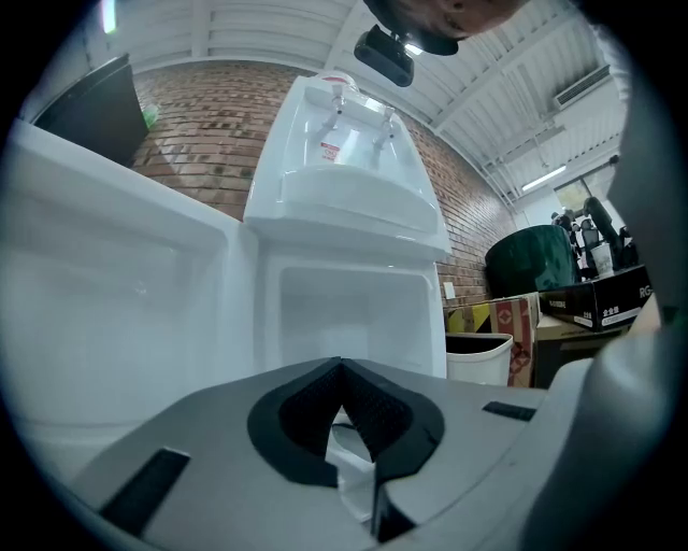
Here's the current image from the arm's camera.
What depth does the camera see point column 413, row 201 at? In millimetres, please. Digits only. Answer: 191
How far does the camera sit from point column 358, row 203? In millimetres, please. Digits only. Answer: 167
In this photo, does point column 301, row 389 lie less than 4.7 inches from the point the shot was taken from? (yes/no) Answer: yes
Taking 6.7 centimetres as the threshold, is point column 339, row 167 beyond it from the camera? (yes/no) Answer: yes
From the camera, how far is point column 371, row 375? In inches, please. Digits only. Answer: 3.0
